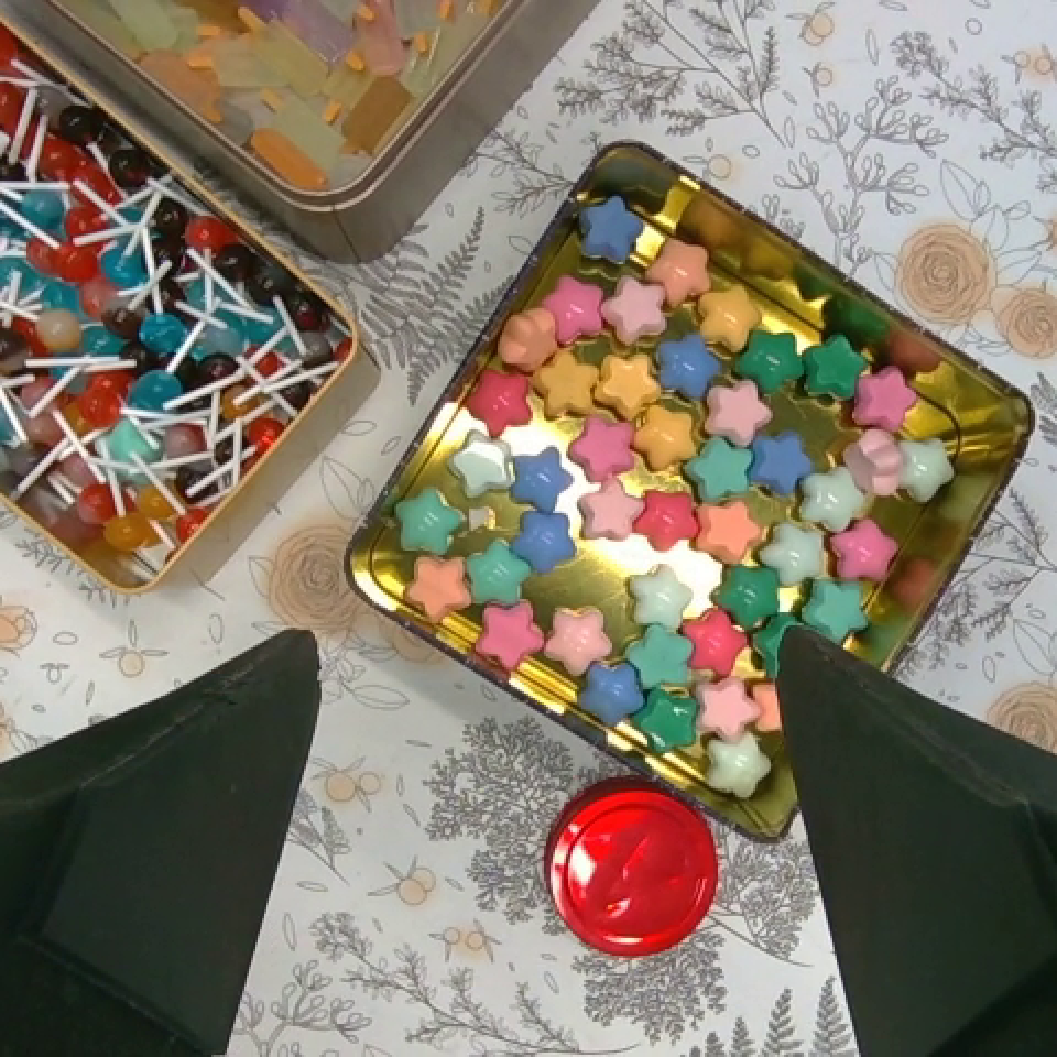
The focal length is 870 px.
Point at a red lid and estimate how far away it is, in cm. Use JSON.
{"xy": [630, 866], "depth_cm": 31.4}
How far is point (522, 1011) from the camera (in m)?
0.33
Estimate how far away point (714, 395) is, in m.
0.31
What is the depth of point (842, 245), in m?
0.33
